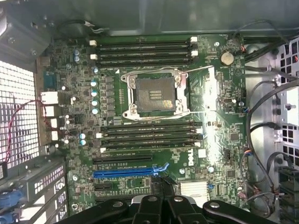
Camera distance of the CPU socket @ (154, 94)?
320 mm
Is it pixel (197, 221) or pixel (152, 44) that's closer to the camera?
pixel (197, 221)
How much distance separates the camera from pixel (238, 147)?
328 mm
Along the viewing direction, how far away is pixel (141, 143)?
318 mm
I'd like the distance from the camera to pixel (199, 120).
324 mm
